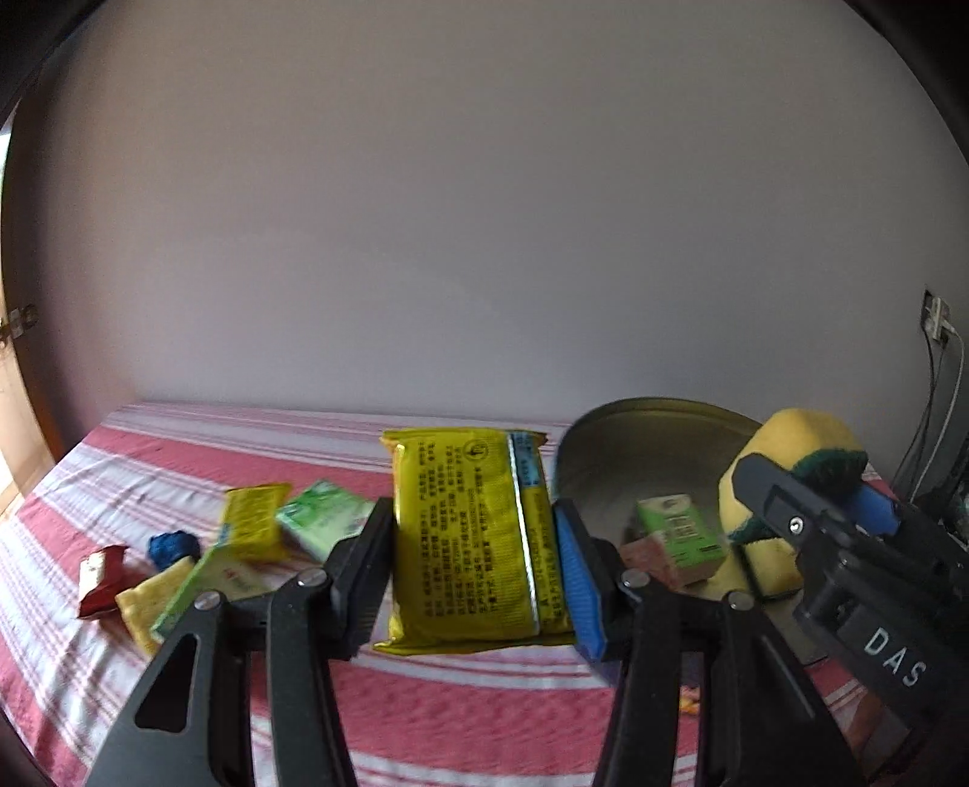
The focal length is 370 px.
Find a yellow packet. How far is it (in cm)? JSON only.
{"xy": [476, 553], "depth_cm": 9.5}
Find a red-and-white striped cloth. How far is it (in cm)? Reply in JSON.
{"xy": [522, 717], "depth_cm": 13.7}
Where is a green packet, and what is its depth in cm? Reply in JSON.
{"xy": [324, 514], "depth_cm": 22.5}
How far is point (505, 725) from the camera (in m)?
0.13
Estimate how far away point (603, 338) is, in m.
0.35
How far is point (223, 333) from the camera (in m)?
0.38
